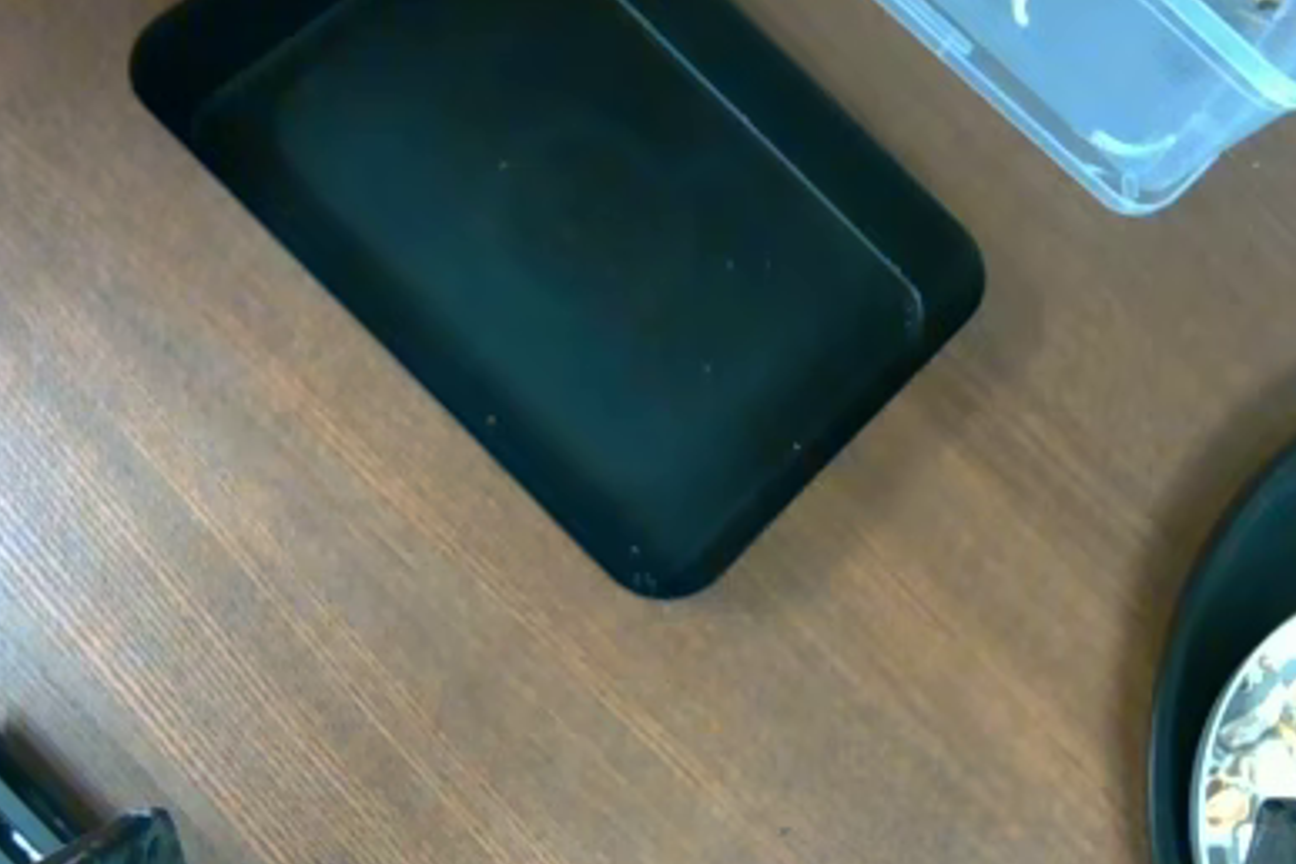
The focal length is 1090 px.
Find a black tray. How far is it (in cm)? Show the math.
Pixel: (557, 172)
Edges: (385, 348), (728, 4)
Span in pixels = √((728 - 385)² + (348 - 4)²) = 486 px
Actual span ≈ 19.1 cm
Distance = focal length × actual span / span in pixels = 1090 × 19.1 / 486 = 42.8 cm
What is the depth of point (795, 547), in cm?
41.1
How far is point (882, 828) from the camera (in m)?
0.40
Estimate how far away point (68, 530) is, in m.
0.36
